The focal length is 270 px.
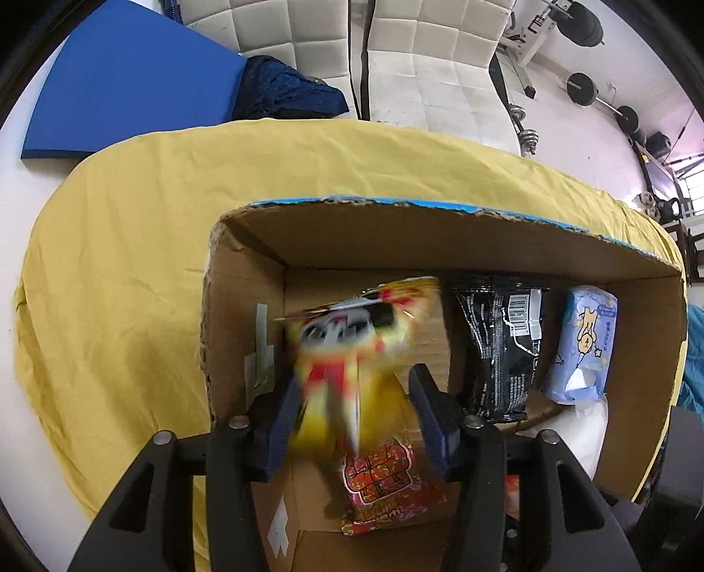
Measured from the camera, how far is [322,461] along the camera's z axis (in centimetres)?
17.9

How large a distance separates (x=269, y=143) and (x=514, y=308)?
0.753 feet

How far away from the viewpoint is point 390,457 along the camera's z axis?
153 millimetres

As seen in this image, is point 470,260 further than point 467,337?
No

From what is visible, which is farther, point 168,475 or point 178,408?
point 178,408

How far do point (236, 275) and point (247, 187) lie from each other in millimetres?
125

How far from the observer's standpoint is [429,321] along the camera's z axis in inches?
7.21

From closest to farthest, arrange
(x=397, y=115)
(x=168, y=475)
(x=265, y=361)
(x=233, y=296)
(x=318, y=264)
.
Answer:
(x=168, y=475), (x=233, y=296), (x=265, y=361), (x=318, y=264), (x=397, y=115)

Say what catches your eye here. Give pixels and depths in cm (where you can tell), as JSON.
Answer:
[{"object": "box", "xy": [440, 247], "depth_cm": 12.0}, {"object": "blue tissue pack", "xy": [581, 343], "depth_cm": 15.7}, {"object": "pink floral packet", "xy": [379, 480], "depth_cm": 15.1}, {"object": "yellow bag", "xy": [352, 352]}, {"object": "black packet", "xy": [502, 343], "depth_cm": 16.8}]

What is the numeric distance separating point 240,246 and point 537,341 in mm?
203

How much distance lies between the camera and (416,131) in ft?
0.637

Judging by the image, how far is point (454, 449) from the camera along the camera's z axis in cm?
6.8

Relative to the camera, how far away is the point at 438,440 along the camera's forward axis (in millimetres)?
71

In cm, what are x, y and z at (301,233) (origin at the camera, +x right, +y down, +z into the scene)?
(-2.0, -2.5, 10.2)

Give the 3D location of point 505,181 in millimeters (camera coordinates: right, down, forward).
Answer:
(129, -99, 186)

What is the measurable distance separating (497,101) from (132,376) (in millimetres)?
963

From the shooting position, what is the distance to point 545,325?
0.184 m

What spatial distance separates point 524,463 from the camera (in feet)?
0.197
